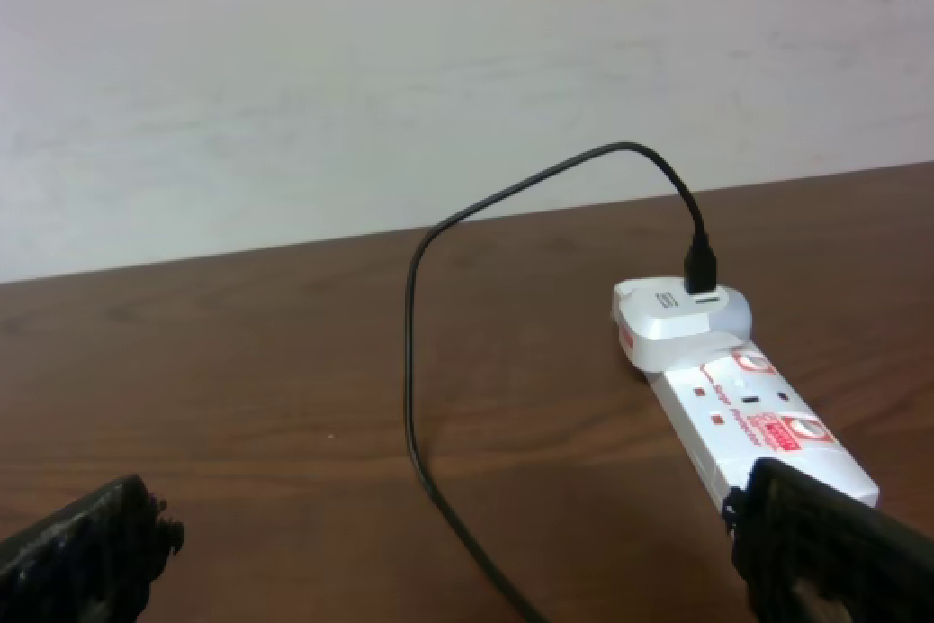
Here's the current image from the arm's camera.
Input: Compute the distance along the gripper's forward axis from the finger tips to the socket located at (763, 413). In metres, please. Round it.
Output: Around 0.17 metres forward.
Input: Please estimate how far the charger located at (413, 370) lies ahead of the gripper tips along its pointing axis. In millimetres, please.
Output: 280 millimetres in the pointing direction.
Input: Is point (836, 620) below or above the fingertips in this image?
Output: Point (836, 620) appears below the fingertips in the image.
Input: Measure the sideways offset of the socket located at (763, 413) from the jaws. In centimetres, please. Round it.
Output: Around 16 centimetres to the right.
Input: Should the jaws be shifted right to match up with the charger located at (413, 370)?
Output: Nope.
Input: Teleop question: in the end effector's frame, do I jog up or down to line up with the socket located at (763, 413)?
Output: To aim directly at the socket located at (763, 413), the end effector must shift, in its own frame, down.
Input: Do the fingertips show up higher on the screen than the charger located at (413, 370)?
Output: Nope.
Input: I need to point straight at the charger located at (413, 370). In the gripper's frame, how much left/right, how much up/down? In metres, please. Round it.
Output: Go 0.02 metres to the left and 0.13 metres down.
